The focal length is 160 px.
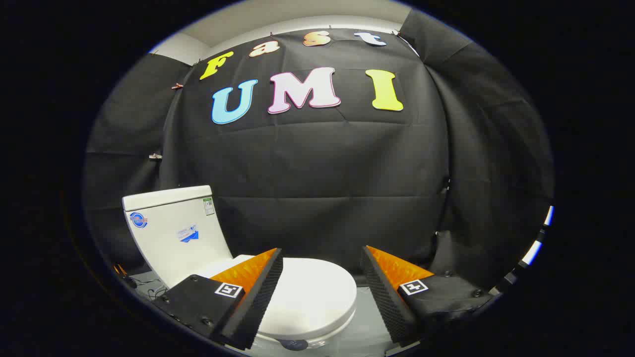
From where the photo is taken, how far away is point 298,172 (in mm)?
711

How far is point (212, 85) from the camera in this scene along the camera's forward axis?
0.688 meters

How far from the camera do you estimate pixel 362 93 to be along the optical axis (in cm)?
64.5

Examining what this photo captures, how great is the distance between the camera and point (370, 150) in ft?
2.207

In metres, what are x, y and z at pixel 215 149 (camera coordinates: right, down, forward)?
(-0.599, -0.197, 0.732)

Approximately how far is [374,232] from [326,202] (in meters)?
0.295

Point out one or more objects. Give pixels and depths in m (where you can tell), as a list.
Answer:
- cistern [173,233]
- black cloth wall [317,189]: 0.712 m

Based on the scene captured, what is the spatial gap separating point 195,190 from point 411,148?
2.976 ft

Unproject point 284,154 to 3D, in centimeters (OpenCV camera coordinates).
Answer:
(-17.3, -13.7, 70.7)

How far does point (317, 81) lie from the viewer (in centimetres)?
65.2

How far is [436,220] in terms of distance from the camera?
671mm

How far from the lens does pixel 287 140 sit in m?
0.699

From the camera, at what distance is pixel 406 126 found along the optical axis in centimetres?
64.5

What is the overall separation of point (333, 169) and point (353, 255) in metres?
0.510

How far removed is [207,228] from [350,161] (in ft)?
2.142
